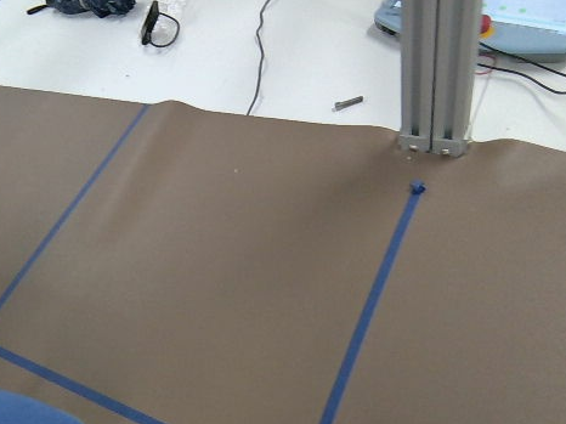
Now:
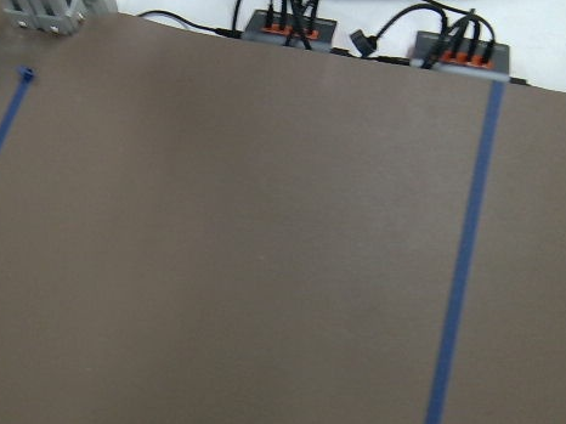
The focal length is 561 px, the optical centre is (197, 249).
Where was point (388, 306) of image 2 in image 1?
out of view
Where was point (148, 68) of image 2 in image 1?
[544, 185]
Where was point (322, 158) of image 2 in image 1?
out of view
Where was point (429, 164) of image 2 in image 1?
out of view
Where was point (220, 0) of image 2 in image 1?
[565, 140]
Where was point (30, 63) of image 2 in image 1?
[421, 179]
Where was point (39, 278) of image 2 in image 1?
[458, 364]
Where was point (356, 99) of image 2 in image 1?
out of view
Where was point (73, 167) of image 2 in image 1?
[479, 266]
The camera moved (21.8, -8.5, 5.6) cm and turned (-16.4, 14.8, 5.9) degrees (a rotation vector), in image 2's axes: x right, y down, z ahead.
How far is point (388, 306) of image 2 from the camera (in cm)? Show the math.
Same point in image 1: out of view, so can't triangulate
Depth ≈ 41.2 cm
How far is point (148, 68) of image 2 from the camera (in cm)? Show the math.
Same point in image 1: (544, 185)
Lens distortion: small
Without the rotation = (544, 185) rotated by (16.4, -14.8, -5.9) degrees = (370, 1)
Disparity in x = 370 − 148 = 222 px
Pixels from centre = 370 − 197 = 173 px
Depth = (focal length × move right − pixels from centre × move ahead) ÷ disparity = (561 × 21.8 − 173 × 5.6) ÷ 222 = (12229.8 − 968.8) ÷ 222 = 11261 ÷ 222 = 50.7 cm
